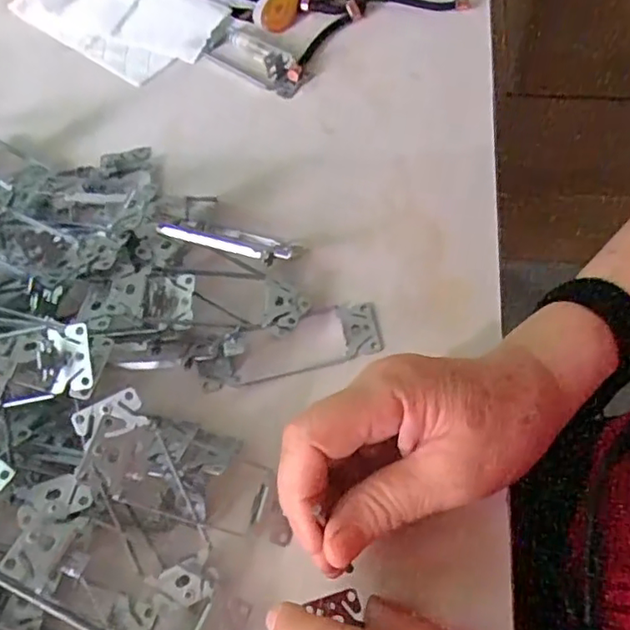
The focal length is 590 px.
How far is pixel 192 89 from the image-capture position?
461 millimetres

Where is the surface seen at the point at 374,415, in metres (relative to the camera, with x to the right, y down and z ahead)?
(0.024, 0.042, 0.241)

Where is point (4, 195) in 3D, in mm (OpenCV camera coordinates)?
(-196, -75, 387)

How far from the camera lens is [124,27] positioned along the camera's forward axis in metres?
0.500

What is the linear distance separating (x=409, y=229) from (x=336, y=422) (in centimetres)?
18.7

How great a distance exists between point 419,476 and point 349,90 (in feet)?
1.012

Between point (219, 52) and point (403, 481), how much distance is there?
0.372 m

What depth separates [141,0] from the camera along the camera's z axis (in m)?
0.507

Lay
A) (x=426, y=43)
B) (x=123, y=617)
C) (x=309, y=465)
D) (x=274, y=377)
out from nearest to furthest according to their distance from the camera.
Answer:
(x=309, y=465) → (x=123, y=617) → (x=274, y=377) → (x=426, y=43)

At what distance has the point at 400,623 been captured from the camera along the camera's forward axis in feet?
0.829

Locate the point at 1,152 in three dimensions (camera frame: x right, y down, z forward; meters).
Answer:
(-0.226, -0.117, 0.443)

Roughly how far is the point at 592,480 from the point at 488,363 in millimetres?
125

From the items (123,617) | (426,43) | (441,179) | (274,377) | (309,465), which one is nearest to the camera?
(309,465)

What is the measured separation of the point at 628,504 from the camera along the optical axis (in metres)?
0.317

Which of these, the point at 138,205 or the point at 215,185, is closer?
the point at 138,205

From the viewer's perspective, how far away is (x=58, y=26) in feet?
1.645

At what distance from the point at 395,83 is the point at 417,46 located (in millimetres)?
40

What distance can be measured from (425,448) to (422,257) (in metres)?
0.159

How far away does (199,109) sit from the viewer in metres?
0.451

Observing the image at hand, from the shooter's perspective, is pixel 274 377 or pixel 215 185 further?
pixel 215 185

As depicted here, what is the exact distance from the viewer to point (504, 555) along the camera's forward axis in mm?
287

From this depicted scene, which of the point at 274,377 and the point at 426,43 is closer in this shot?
the point at 274,377

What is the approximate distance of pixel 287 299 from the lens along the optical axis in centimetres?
34.7
